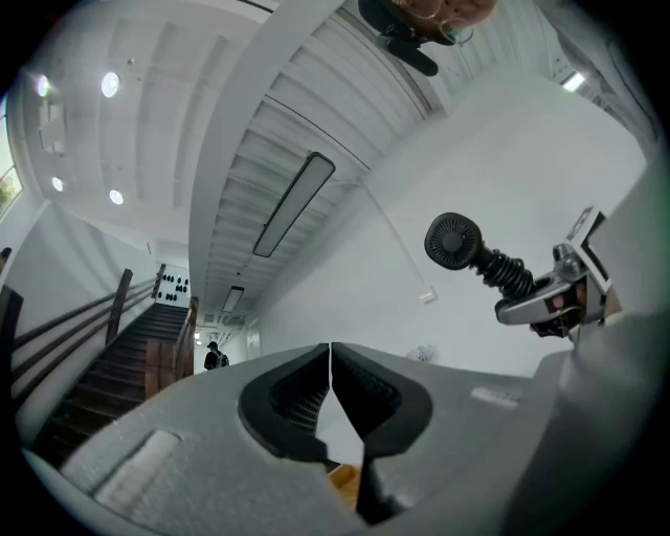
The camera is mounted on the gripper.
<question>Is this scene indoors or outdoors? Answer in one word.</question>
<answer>Indoors</answer>
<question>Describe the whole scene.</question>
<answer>The camera looks up past a grey gripper with black jaws into a white room with a ribbed ceiling and several lights. Dark stairs with a railing rise on the left, and a person in dark clothing is in the background. On the right is a metal device with a round black end and a ribbed black neck, and part of a person's face is at the top.</answer>
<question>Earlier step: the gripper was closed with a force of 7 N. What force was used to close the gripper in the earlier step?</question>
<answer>The gripper was closed with a force of 7 N.</answer>
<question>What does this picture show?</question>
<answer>A fisheye view past a gripper with dark jaws shows a bright white room with a staircase on the left and lights on the ceiling.</answer>
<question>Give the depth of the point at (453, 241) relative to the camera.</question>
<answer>I'd say 16.4 centimetres.</answer>
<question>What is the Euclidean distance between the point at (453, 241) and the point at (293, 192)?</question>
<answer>Straight line: 115.7 centimetres.</answer>
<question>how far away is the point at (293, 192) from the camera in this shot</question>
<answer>That's 110.0 centimetres.</answer>
